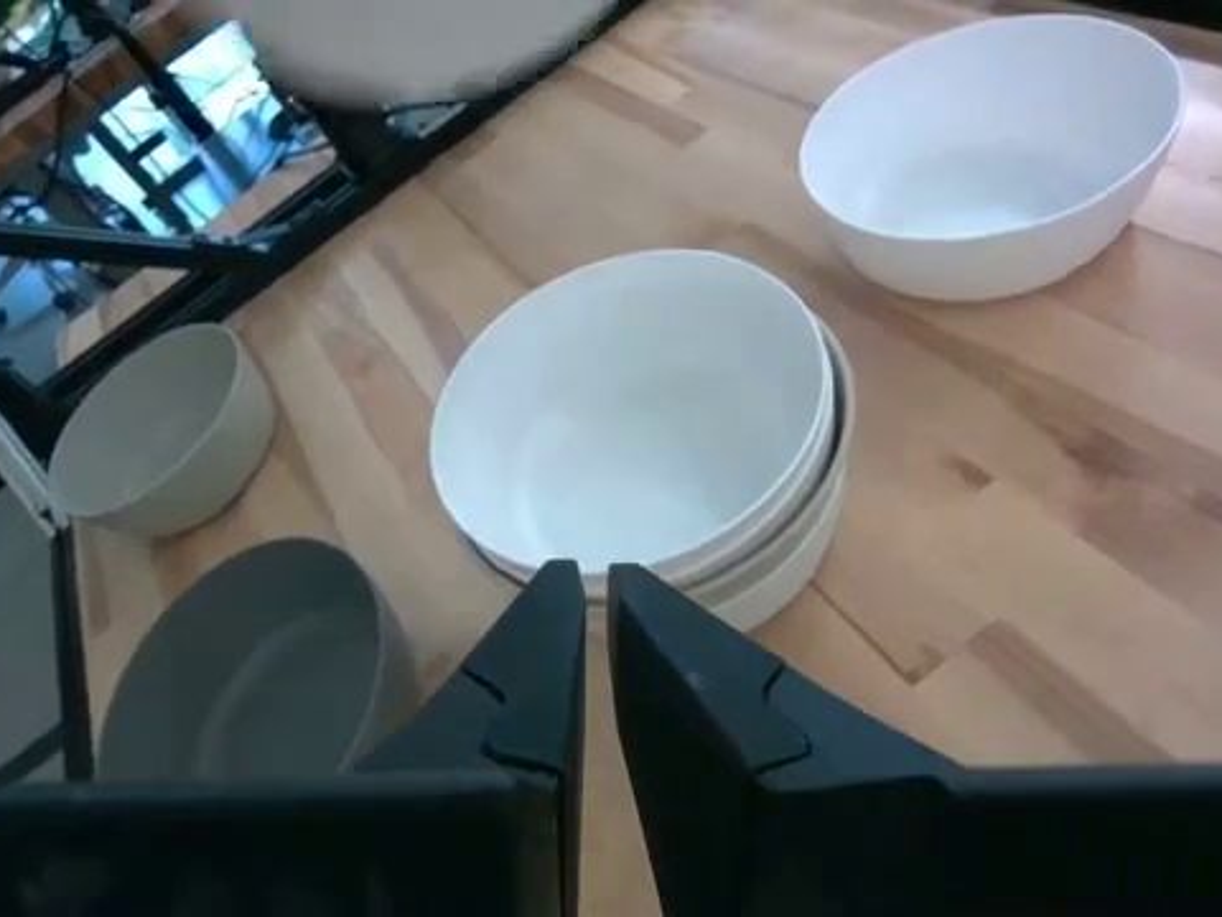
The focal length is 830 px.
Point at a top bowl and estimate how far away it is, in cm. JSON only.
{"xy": [625, 424], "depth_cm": 37.1}
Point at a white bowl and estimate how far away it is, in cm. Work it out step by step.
Location: (166, 434)
Endpoints: (62, 508), (262, 375)
Size in the image = √((262 - 62)² + (508 - 375)²) = 240 px
Physical size ≈ 16.0 cm
Distance = focal length · physical size / size in the image = 830 · 16.0 / 240 = 55.3 cm
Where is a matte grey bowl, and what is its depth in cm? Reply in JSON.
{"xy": [268, 686], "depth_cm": 44.2}
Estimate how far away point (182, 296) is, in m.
0.732
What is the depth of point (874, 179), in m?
0.450
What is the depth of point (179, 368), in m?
0.604
